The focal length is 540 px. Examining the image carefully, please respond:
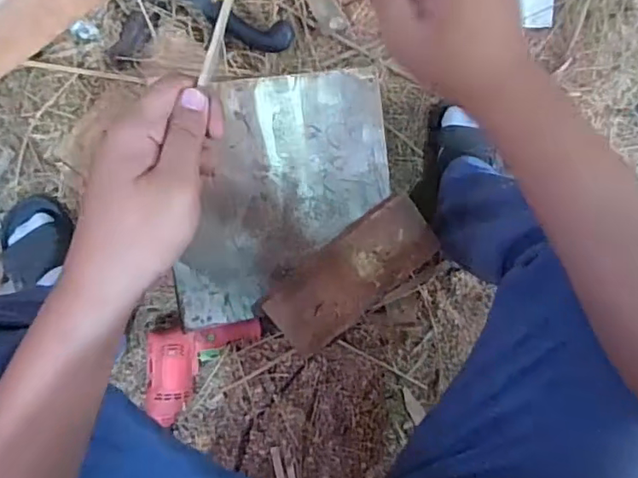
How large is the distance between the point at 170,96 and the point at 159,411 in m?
0.664

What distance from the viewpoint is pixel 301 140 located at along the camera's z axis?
72.7 centimetres

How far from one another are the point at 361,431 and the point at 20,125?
0.763m

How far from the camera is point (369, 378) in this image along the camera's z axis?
907mm

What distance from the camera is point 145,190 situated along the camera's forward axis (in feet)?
0.954

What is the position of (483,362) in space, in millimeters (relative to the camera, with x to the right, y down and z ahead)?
(154, 116, 506)

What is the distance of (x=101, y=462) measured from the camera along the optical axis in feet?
1.453

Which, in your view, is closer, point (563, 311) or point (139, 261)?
point (139, 261)

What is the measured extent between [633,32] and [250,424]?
0.947 metres

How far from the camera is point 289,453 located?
896mm

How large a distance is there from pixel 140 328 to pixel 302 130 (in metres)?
0.435

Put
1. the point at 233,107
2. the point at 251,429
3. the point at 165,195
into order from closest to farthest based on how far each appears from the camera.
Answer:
the point at 165,195
the point at 233,107
the point at 251,429

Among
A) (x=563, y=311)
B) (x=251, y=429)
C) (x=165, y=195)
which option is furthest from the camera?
(x=251, y=429)

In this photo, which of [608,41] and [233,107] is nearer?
[233,107]

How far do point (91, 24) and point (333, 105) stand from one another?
46.6cm

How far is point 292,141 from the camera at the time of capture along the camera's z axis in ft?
2.381

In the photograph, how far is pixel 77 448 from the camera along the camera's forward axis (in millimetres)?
334

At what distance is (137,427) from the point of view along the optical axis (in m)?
0.482

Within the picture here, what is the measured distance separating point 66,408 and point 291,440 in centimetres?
63.5

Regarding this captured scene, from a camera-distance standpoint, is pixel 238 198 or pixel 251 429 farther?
pixel 251 429

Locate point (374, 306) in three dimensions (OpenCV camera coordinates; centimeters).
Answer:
(7.7, 9.3, 74.7)

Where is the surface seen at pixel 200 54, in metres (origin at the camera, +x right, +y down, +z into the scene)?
(-0.199, -0.310, 0.919)

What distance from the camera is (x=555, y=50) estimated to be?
36.92 inches
